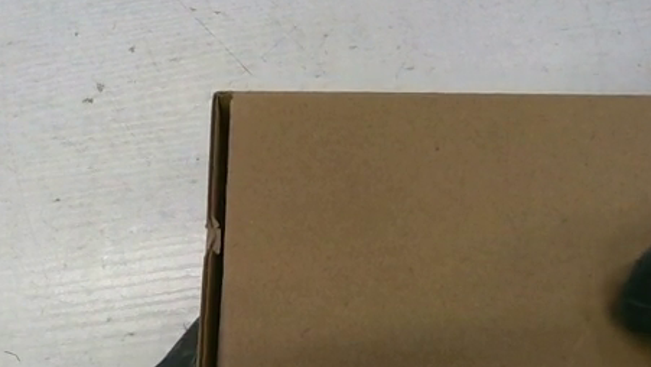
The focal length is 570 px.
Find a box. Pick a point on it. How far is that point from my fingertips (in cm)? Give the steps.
Where the fingertips would meet: pixel (226, 332), depth ≈ 14.9 cm
Box: pixel (416, 252), depth ≈ 9.7 cm
Forward = object depth - fingertip depth = 9.7 - 14.9 = -5.2 cm
Right of the fingertips ≈ 3.4 cm
Down from the fingertips ≈ -2.0 cm
Distance = √(forward² + right² + down²) = √((-5.2)² + 3.4² + (-2.0)²) = 6.5 cm
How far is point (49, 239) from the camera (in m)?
0.206
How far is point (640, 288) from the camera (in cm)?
9.2
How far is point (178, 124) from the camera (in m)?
0.213
